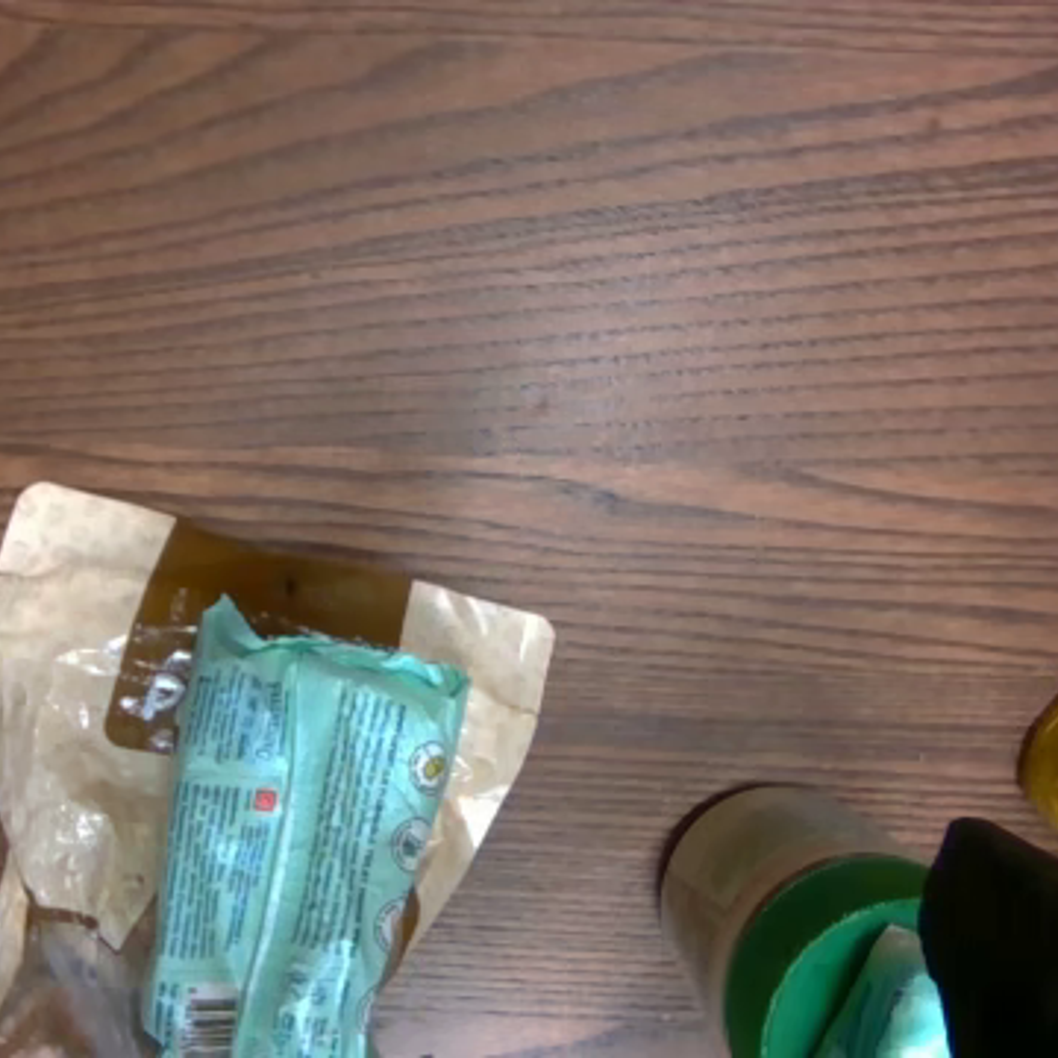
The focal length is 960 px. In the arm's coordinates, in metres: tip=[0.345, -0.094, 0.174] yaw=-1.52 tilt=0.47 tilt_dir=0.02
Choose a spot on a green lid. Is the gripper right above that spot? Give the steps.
Green lid: at (809, 938)
Spot straight below the gripper: (414, 665)
Offset right in the picture ≈ 0.081 m
Offset up in the picture ≈ -0.048 m
Picture right, in the arm's axes = (cos(yaw), sin(yaw)) = (cos(-1.52), sin(-1.52)) = (0.051, -0.999)
Picture up, in the arm's axes = (-sin(yaw), cos(yaw)) = (0.999, 0.051)
Move = offset right · picture right + offset up · picture up = 0.081 · (0.051, -0.999) + (-0.048) · (0.999, 0.051) = (-0.044, -0.083) m
New position = tip + move = (0.345, -0.094) + (-0.044, -0.083) = (0.301, -0.177) m
Distance to move = √((-0.044)² + (-0.083)²) = 0.094 m
Lined up (within 0.02 m)? 0.094 ≥ 0.02, so no
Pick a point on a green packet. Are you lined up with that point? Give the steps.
Green packet: at (318, 718)
Spot straight below the gripper: (414, 665)
Offset right in the picture ≈ -0.025 m
Offset up in the picture ≈ -0.013 m
Picture right, in the arm's axes = (cos(yaw), sin(yaw)) = (cos(-1.52), sin(-1.52)) = (0.051, -0.999)
Picture up, in the arm's axes = (-sin(yaw), cos(yaw)) = (0.999, 0.051)
Move = offset right · picture right + offset up · picture up = -0.025 · (0.051, -0.999) + (-0.013) · (0.999, 0.051) = (-0.014, 0.024) m
New position = tip + move = (0.345, -0.094) + (-0.014, 0.024) = (0.331, -0.070) m
Distance to move = √((-0.014)² + 0.024²) = 0.028 m
Lined up (within 0.02 m)? 0.028 ≥ 0.02, so no
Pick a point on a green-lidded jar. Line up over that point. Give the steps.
Green-lidded jar: at (789, 880)
Spot straight below the gripper: (414, 665)
Offset right in the picture ≈ 0.085 m
Offset up in the picture ≈ -0.044 m
Picture right, in the arm's axes = (cos(yaw), sin(yaw)) = (cos(-1.52), sin(-1.52)) = (0.051, -0.999)
Picture up, in the arm's axes = (-sin(yaw), cos(yaw)) = (0.999, 0.051)
Move = offset right · picture right + offset up · picture up = 0.085 · (0.051, -0.999) + (-0.044) · (0.999, 0.051) = (-0.040, -0.087) m
New position = tip + move = (0.345, -0.094) + (-0.040, -0.087) = (0.305, -0.181) m
Distance to move = √((-0.040)² + (-0.087)²) = 0.096 m
Lined up before moving (within 0.02 m)? 0.096 ≥ 0.02, so no
